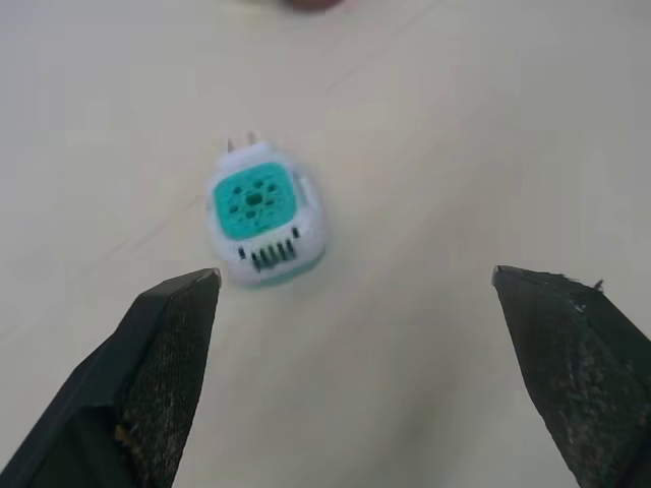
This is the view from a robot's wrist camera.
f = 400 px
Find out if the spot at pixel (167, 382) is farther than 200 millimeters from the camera no
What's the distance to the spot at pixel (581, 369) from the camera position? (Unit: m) approx. 0.068 meters
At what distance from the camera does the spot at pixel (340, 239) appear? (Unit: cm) approx. 19.1 centimeters
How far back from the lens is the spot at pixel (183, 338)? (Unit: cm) approx. 7.7 centimeters
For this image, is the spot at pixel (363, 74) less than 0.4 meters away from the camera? yes
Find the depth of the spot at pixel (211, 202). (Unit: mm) approx. 199 millimeters
